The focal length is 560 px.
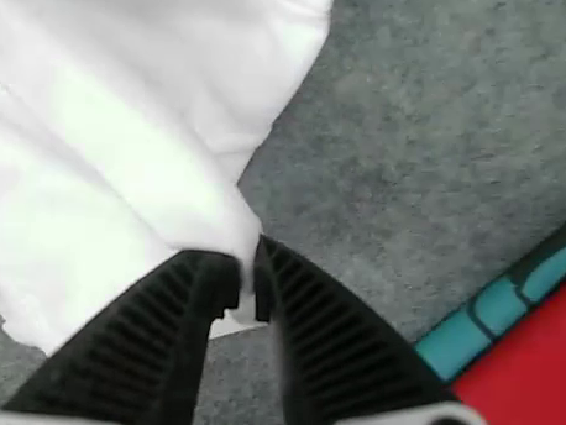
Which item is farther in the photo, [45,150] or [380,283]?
[380,283]

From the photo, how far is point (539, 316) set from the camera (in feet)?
0.716

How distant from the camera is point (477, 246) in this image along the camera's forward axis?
0.768 feet

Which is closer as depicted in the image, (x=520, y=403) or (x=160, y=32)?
(x=160, y=32)

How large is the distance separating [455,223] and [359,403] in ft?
0.513

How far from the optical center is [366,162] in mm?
213

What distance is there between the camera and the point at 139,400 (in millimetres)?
83

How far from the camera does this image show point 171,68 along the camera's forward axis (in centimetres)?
18.6

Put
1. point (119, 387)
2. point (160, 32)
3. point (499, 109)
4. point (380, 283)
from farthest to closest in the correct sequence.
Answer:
point (380, 283), point (499, 109), point (160, 32), point (119, 387)

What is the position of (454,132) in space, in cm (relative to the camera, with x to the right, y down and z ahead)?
(6.4, -3.0, 21.1)

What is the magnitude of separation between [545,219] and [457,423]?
0.175m

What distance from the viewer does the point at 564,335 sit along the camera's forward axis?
21.1cm

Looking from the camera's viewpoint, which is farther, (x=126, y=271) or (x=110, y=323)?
(x=126, y=271)

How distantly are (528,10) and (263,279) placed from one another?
5.68 inches

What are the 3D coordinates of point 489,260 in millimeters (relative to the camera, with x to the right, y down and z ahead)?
(86, 20, 238)

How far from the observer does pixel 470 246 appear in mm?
234

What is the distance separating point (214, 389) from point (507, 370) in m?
0.122

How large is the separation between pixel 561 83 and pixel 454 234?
2.74 inches

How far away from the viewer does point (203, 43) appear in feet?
0.614

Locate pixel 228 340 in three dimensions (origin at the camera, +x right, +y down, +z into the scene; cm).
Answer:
(-2.4, 5.4, 24.4)

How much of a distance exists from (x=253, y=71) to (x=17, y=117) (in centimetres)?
8.0

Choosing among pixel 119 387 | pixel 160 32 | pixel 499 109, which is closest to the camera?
pixel 119 387

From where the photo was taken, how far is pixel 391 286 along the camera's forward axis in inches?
9.40
